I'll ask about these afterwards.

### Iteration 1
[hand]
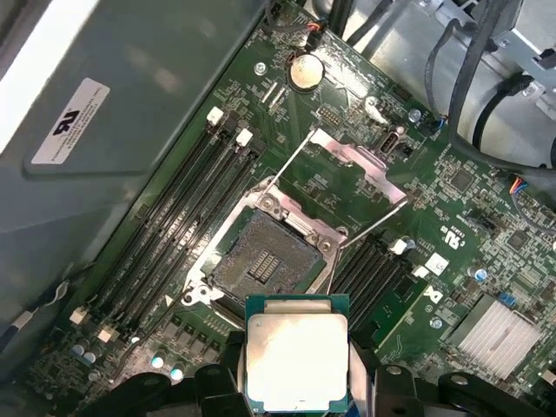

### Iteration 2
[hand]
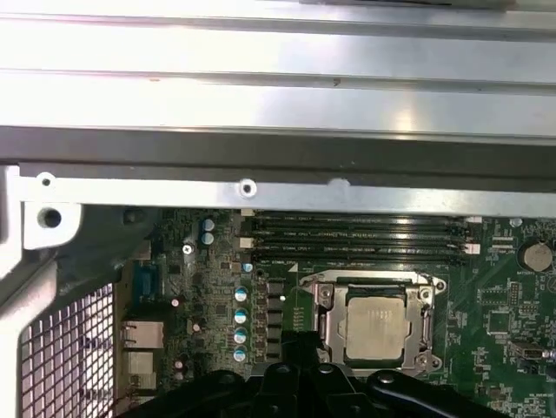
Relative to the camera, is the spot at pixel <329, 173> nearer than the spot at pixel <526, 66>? yes
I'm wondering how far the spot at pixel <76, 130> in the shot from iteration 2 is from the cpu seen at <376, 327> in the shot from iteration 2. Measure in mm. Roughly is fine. The distance separating the cpu seen at <376, 327> in the shot from iteration 2 and the spot at pixel <76, 130> in the shot from iteration 2 is roughly 216 millimeters.
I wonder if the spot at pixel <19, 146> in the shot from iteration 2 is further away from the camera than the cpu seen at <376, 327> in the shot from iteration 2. no
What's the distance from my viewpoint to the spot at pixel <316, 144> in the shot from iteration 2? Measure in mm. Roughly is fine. The depth of the spot at pixel <316, 144> in the shot from iteration 2 is 85 millimeters.
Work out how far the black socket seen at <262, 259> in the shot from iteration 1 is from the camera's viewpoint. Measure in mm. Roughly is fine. Seen from the camera, the black socket seen at <262, 259> in the shot from iteration 1 lies at a depth of 225 millimeters.
